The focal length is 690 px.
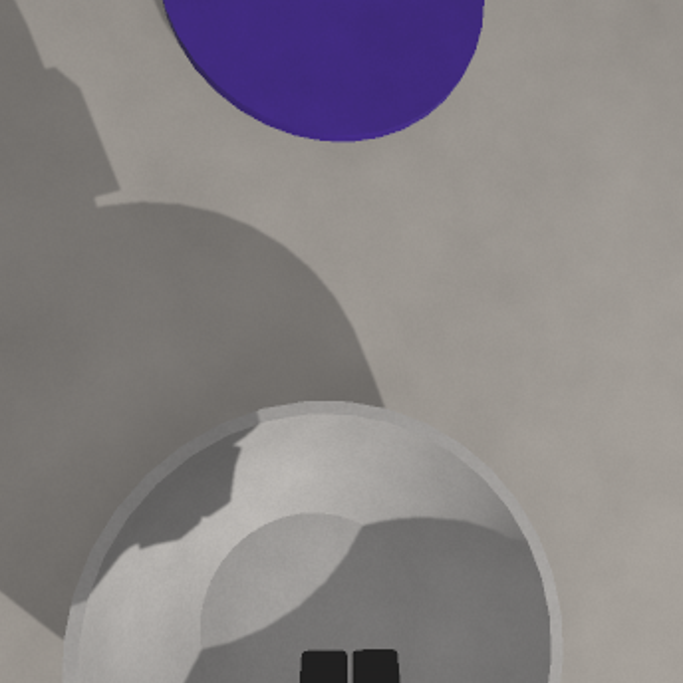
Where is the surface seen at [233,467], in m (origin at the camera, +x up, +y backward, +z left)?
(-0.031, -0.164, 0.026)

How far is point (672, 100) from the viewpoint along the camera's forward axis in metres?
0.23

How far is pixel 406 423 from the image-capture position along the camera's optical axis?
0.16 meters

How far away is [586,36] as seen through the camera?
233 mm

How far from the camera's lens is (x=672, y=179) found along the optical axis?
22.7cm

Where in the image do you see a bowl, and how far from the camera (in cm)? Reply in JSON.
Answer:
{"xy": [286, 580], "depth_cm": 17.7}

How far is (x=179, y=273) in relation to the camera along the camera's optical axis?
0.637 feet

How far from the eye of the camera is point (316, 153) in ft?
0.68

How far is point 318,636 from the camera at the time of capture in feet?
0.57

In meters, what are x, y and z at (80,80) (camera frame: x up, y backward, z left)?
(0.071, -0.201, 0.072)

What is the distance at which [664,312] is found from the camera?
21.7 cm
